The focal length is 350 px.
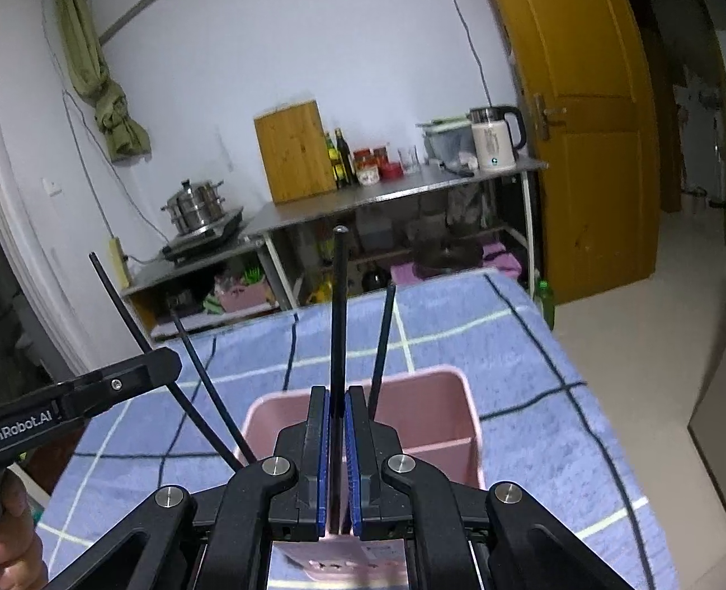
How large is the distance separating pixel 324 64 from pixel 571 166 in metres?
1.166

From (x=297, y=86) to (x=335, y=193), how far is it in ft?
1.816

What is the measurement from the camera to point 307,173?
4.856 feet

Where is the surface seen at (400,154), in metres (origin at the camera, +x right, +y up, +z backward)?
(0.169, 0.608, -1.406)

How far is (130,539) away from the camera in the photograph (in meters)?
0.045

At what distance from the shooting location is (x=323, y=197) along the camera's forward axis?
144.5cm

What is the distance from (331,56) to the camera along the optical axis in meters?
1.295

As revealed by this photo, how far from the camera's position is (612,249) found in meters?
1.377

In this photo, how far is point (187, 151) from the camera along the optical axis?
1.456 m

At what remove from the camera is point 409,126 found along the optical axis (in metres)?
1.454

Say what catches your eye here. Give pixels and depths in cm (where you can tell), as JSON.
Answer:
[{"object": "pink rectangular plastic utensil holder", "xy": [439, 412], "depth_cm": 22.6}, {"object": "black stick", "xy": [383, 345]}]

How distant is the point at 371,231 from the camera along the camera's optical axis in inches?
60.99

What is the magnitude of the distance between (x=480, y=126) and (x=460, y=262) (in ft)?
1.767

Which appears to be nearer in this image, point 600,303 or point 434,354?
point 434,354

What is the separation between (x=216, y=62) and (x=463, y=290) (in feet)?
5.159

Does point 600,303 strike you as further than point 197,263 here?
Yes

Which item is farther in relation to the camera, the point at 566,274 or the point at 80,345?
the point at 566,274

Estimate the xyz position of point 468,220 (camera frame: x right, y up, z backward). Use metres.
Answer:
(0.488, 0.344, -1.516)
